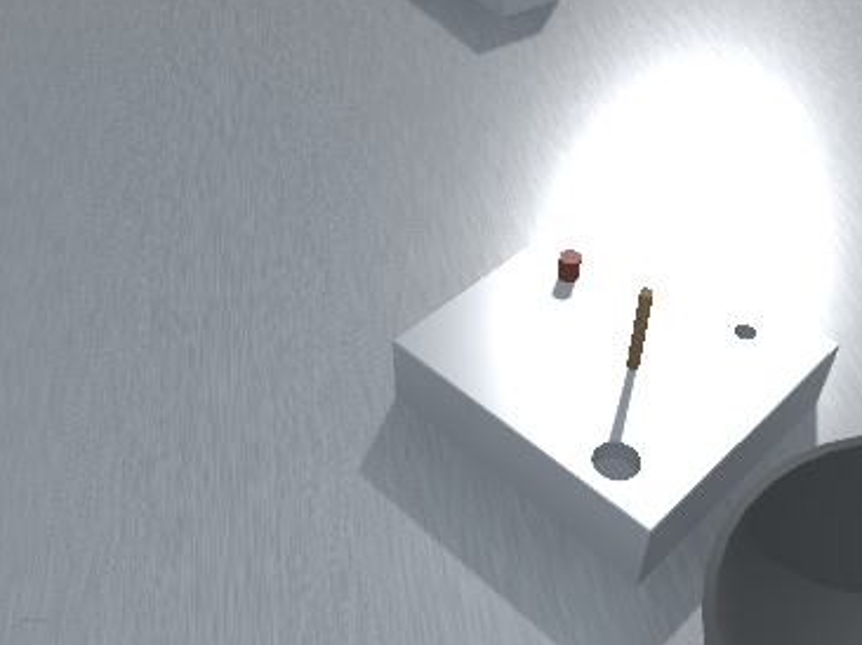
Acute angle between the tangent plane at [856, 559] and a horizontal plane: 30 deg
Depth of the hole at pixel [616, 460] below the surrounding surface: 0.008 m
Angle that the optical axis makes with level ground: 45 deg
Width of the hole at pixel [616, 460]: 0.014 m
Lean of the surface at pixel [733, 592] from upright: 35 deg
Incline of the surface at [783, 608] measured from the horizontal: 35 deg
